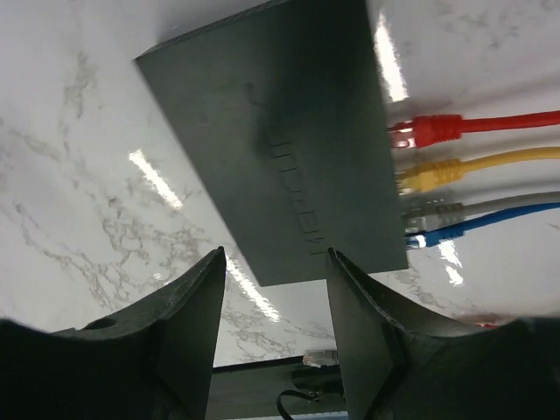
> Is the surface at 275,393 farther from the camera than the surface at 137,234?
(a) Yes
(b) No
(a) Yes
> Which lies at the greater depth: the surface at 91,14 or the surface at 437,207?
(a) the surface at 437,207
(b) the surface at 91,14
(a) the surface at 437,207
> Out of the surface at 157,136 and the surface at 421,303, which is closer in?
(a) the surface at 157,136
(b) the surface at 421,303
(a) the surface at 157,136
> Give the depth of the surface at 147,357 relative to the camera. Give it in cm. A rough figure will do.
6 centimetres
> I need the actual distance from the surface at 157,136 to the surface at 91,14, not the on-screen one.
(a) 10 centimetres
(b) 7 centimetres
(b) 7 centimetres
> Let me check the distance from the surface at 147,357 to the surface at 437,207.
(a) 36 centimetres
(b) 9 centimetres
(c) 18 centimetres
(c) 18 centimetres
